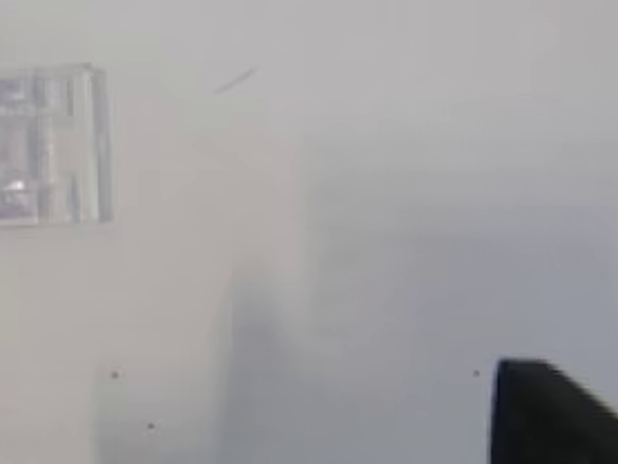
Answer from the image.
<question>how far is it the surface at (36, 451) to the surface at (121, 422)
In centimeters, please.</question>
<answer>About 2 centimeters.</answer>
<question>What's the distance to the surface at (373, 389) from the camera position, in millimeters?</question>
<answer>About 270 millimeters.</answer>
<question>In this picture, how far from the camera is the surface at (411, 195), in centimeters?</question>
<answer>About 27 centimeters.</answer>
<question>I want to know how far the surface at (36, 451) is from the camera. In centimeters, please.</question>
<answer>About 26 centimeters.</answer>
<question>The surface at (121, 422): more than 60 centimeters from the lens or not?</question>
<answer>No.</answer>
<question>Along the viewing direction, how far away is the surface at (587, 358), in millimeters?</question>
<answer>About 277 millimeters.</answer>
